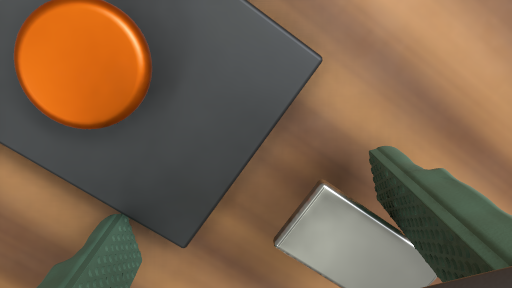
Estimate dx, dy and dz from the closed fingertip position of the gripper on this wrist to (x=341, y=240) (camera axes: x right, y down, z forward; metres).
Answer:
(0.032, 0.007, -0.032)

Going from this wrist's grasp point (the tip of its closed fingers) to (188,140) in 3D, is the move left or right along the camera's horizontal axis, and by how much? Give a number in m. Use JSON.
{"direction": "left", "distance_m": 0.025}

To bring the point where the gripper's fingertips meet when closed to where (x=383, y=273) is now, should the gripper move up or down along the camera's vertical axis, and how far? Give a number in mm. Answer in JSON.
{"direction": "down", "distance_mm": 21}

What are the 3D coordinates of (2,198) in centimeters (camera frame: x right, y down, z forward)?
(-11.4, 2.5, 19.2)

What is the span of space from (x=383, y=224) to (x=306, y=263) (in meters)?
0.031

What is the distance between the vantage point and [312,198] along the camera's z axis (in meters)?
0.147

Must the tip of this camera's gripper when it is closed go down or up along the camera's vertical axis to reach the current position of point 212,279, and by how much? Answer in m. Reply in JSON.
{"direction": "down", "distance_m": 0.040}

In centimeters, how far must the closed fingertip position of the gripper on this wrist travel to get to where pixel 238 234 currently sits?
2.8

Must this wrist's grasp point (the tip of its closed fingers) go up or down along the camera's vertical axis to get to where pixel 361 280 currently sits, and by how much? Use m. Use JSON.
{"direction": "down", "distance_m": 0.023}

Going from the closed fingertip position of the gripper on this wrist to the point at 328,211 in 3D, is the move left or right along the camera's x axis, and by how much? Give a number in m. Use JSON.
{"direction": "right", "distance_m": 0.027}

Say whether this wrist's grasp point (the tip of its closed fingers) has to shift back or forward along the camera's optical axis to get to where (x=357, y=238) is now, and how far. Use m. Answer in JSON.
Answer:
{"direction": "back", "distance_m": 0.032}

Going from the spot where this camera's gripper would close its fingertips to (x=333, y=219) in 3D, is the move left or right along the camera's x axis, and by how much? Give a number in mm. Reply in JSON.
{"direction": "right", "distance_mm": 29}

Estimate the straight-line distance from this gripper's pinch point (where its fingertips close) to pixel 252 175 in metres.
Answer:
0.019

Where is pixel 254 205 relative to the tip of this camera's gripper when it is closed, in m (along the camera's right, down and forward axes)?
(0.001, 0.002, 0.018)

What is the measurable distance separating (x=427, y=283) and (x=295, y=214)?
0.190 ft

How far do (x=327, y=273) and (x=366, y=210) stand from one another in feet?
0.090

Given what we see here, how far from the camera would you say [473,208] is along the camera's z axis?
111 mm

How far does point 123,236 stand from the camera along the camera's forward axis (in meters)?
0.173

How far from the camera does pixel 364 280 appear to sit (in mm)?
157

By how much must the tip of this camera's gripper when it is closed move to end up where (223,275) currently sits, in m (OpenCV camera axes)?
(-0.014, 0.038, 0.027)
